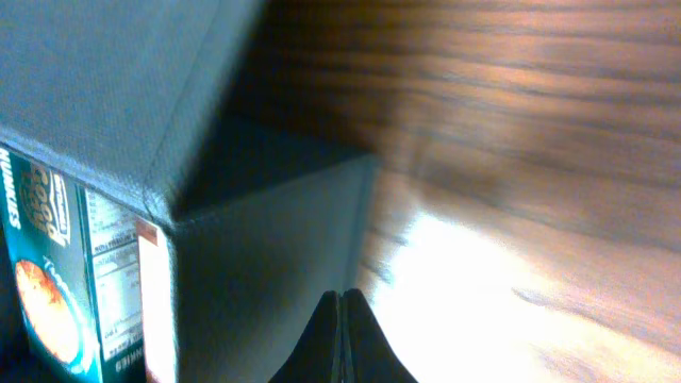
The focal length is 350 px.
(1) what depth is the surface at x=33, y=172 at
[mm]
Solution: The surface at x=33, y=172 sits about 157 mm away.
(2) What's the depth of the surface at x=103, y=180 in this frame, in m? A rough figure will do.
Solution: Depth: 0.06 m.
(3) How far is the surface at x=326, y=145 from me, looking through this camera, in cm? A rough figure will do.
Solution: Its depth is about 12 cm.
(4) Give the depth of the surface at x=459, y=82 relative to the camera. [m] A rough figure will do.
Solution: It's roughly 0.10 m from the lens.
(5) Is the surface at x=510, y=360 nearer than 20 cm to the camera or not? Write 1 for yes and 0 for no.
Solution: 1
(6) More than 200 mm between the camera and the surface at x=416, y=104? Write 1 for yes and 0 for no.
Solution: 0
